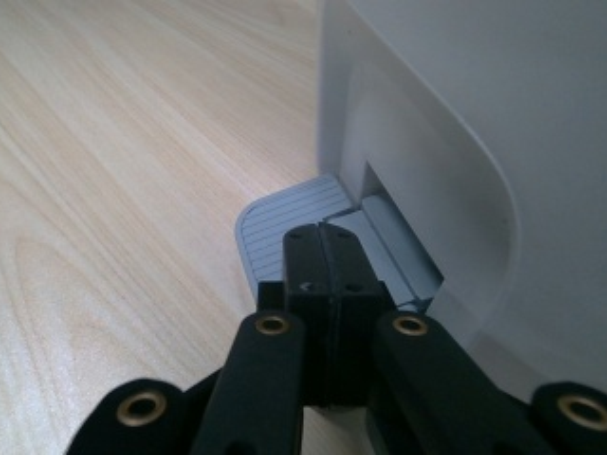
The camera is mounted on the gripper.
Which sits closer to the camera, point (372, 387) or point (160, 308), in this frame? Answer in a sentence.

Of point (160, 308) and point (372, 387), the one nearer the lens is point (372, 387).

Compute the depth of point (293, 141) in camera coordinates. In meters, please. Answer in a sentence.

Point (293, 141) sits 0.170 meters from the camera.

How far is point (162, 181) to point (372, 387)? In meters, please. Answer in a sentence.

From point (162, 181) to point (372, 387) it is 0.113 meters.

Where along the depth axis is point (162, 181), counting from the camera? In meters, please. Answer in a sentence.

Point (162, 181) has a depth from the camera of 0.153 meters.

